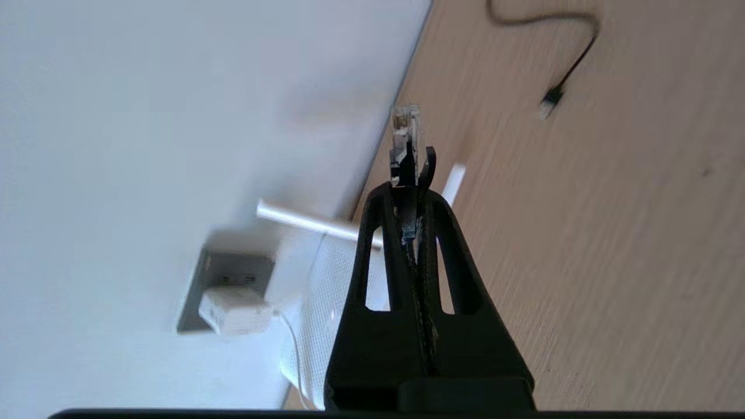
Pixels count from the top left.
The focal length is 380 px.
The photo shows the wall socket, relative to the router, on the left.
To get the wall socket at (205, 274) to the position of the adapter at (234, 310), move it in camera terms 3 centimeters to the right, 3 centimeters down and 1 centimeter back.
